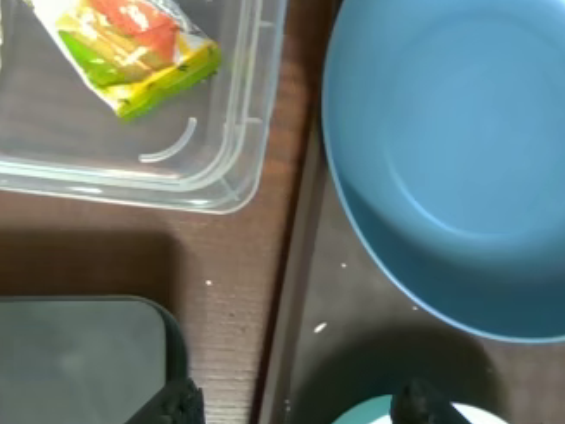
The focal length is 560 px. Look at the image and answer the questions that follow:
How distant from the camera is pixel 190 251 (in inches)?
10.54

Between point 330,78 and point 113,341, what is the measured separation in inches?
6.08

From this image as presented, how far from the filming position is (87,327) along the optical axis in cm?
25.9

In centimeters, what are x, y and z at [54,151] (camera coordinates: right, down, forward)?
(-10.3, -2.7, 25.5)

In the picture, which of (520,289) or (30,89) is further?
(520,289)

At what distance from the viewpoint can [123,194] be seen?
261 mm

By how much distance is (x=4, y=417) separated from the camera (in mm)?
253

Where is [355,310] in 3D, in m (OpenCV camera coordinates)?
(0.036, 0.049, 0.281)

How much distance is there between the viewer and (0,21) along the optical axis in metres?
0.248

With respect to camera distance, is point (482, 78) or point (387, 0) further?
point (482, 78)

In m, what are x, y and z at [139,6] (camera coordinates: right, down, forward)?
(-0.060, -0.086, 0.235)

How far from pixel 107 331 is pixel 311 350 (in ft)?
0.319

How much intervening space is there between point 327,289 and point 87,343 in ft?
0.379

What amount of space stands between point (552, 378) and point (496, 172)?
0.117 metres

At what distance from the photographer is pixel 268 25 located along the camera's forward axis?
0.882 ft

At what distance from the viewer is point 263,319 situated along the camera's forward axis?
0.275 meters

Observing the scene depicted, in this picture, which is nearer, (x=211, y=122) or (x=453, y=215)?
(x=211, y=122)

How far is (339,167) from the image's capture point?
9.84 inches

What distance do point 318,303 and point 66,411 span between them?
127 millimetres

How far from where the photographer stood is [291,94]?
0.274 m

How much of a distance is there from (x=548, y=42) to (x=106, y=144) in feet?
0.762
